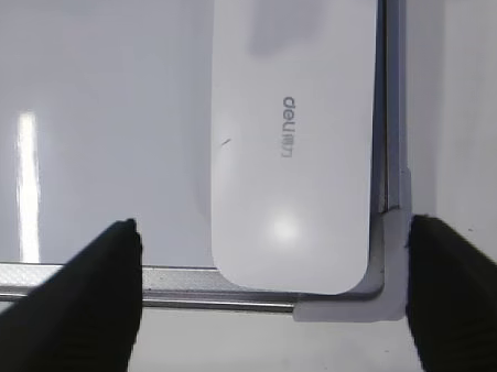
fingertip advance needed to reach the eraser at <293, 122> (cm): 8.7
